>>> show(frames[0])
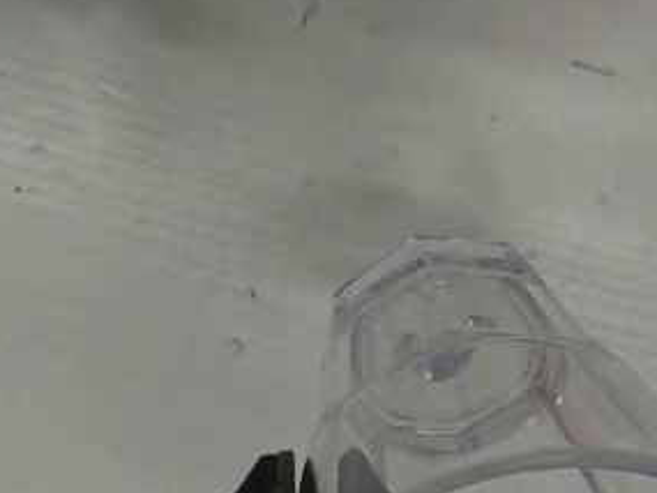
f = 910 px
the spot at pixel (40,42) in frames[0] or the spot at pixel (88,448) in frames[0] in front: the spot at pixel (40,42) in frames[0]
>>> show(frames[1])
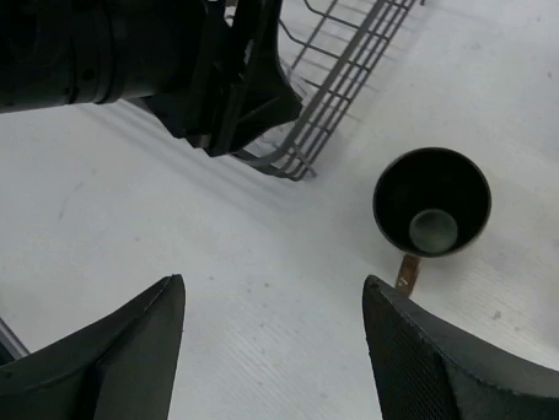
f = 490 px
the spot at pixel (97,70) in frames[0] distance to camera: 207 mm
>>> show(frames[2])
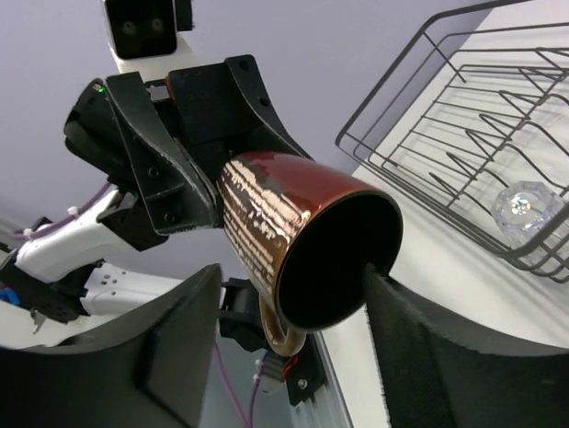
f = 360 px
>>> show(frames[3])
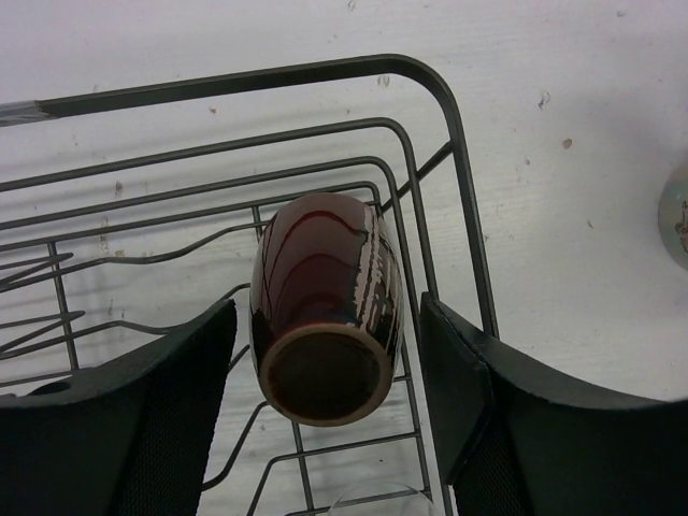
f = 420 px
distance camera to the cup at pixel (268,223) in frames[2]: 140 mm
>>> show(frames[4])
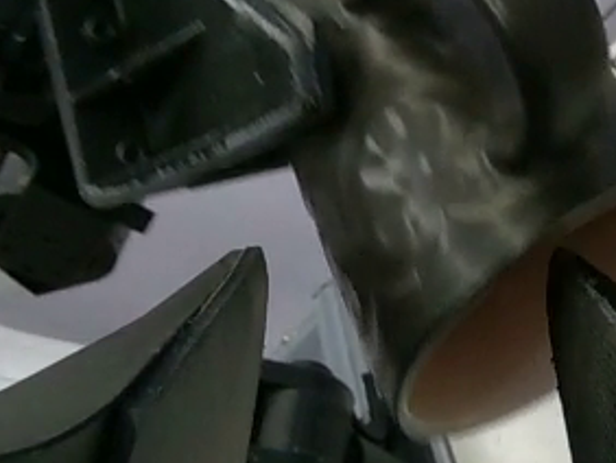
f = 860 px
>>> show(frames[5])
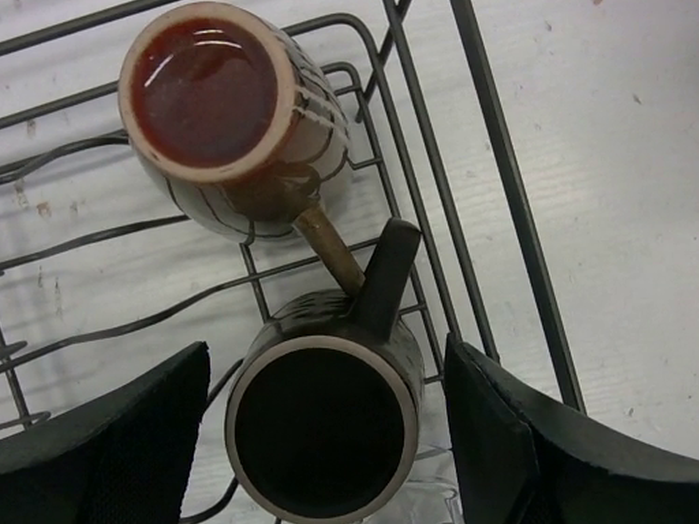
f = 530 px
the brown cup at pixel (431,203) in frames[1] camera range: 350 mm
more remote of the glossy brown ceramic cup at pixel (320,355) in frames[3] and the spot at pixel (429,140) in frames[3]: the spot at pixel (429,140) in frames[3]
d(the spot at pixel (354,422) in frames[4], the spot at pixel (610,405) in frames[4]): 464 mm
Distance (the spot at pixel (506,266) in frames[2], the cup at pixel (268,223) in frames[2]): 332 mm
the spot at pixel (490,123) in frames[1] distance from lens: 365 mm
